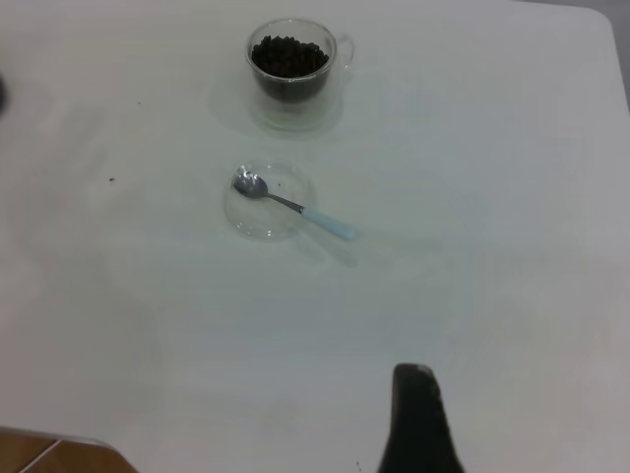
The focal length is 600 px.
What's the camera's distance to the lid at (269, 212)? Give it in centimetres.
56.0 cm

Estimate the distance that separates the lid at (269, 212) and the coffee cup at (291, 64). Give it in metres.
0.147 m

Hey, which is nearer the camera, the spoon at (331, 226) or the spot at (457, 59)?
the spoon at (331, 226)

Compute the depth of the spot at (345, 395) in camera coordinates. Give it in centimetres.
46.9 cm

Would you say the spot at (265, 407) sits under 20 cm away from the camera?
nope

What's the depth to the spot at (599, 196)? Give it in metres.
0.569 m

